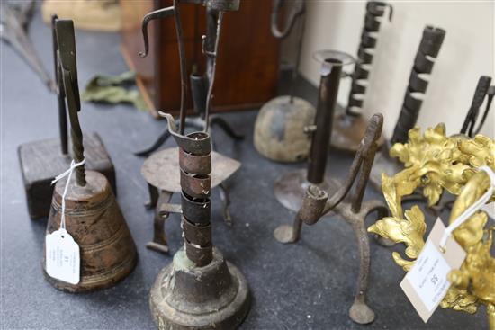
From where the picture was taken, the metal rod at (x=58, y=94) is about 75.8 cm away.
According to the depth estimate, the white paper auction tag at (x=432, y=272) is 56.0 cm from the camera.
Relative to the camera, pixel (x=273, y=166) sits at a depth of 90.7 cm.
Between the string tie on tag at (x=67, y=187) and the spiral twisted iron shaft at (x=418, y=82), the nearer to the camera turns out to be the string tie on tag.
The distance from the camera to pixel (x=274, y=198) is 84.4 cm.
